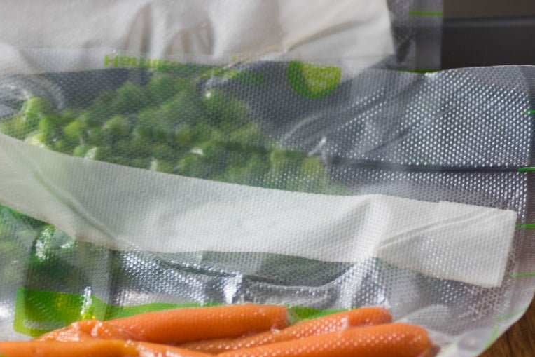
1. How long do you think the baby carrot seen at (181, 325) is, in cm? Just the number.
8.5
